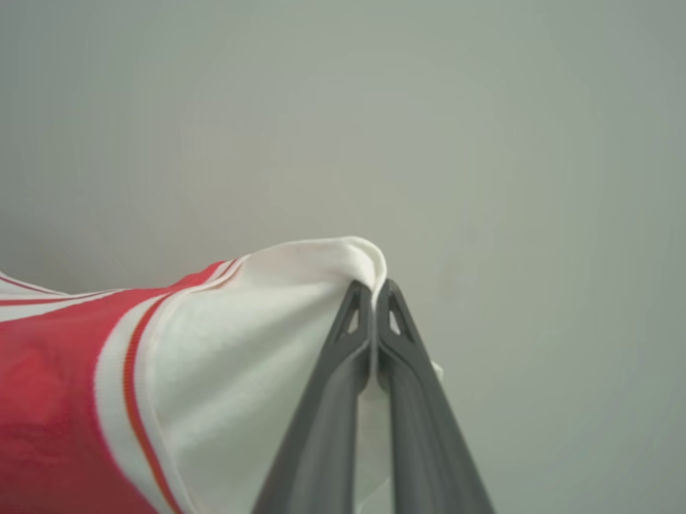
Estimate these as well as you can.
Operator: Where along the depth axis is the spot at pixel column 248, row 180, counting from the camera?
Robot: It's about 32.6 cm away.
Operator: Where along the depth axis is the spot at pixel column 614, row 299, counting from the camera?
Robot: It's about 31.6 cm away.
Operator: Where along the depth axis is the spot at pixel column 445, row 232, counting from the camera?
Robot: It's about 31.6 cm away.
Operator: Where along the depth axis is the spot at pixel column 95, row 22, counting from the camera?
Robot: It's about 30.3 cm away.
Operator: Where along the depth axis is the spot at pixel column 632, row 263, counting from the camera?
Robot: It's about 30.8 cm away.
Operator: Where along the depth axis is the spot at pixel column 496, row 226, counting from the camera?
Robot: It's about 31.1 cm away.
